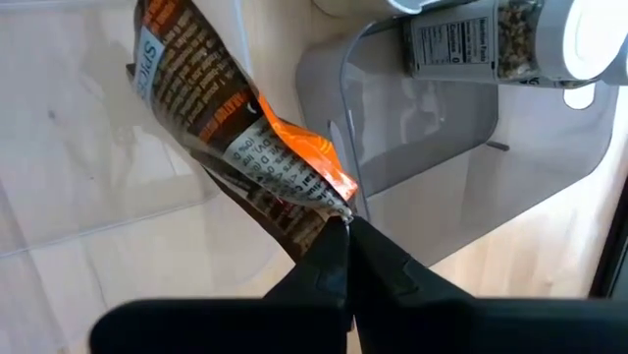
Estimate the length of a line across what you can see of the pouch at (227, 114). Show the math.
True size ≈ 8.1 cm
Edge pixels: (135, 19), (328, 218)
Apparent size = √((328 − 135)² + (218 − 19)²) = 277 px
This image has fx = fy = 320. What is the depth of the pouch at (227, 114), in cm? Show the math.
Distance = focal length × true size ÷ apparent size = 320 × 8.1 ÷ 277 = 9.4 cm
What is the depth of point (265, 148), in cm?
8.8
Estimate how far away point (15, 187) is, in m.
0.170
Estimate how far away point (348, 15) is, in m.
0.198
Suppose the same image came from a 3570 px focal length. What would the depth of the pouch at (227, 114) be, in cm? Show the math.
Distance = focal length × true size ÷ apparent size = 3570 × 8.1 ÷ 277 = 104.4 cm
